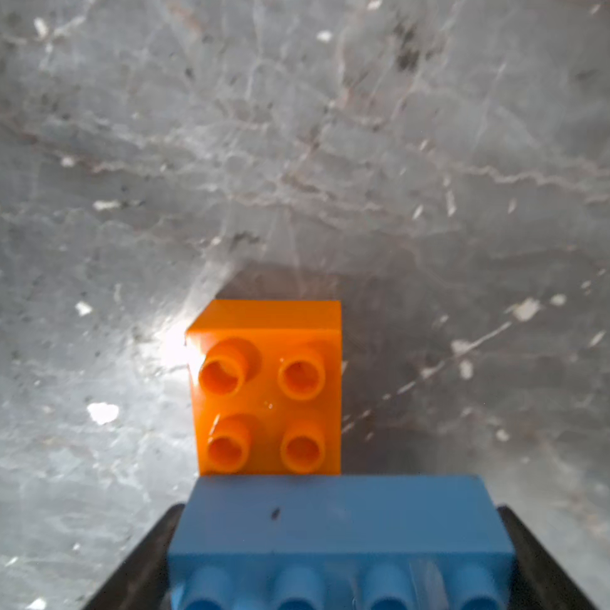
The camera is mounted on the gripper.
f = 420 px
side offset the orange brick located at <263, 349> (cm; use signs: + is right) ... -1.7
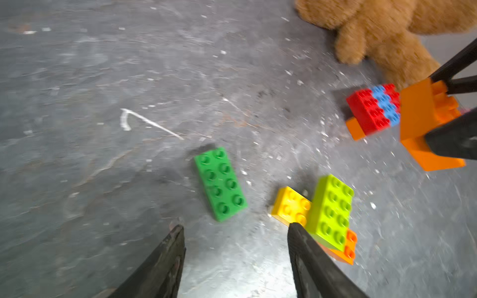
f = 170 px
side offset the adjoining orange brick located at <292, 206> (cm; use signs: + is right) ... +5.8
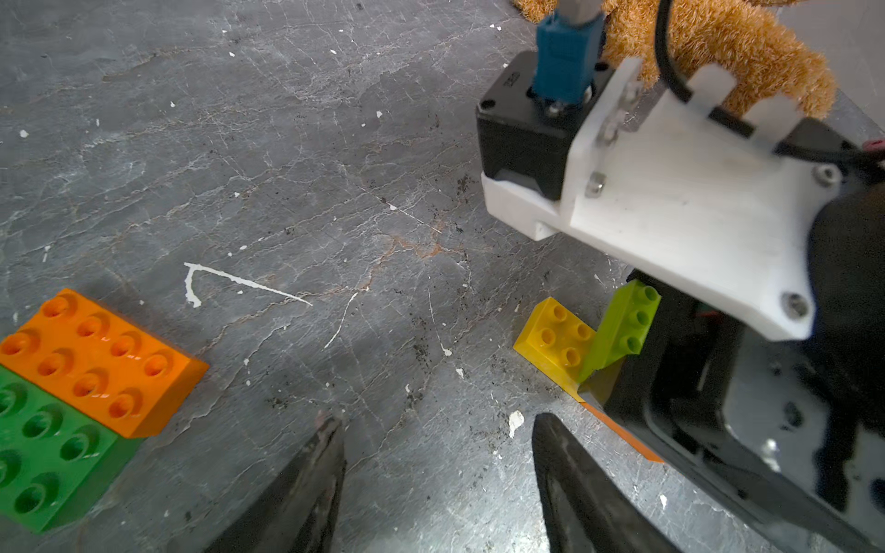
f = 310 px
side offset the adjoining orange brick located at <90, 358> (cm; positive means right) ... -14.5
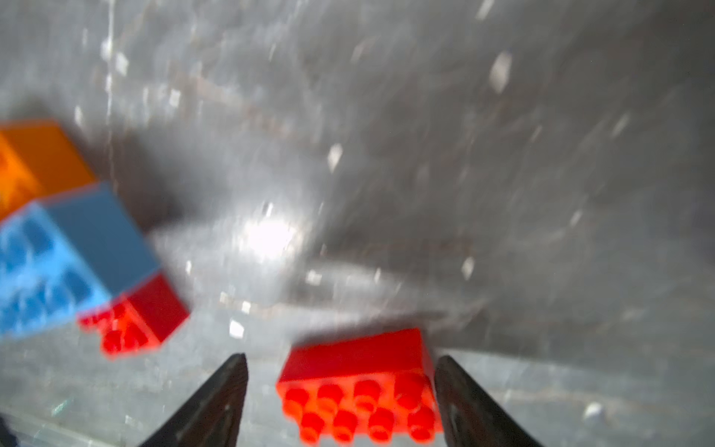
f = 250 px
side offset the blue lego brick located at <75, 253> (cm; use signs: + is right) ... -7.8
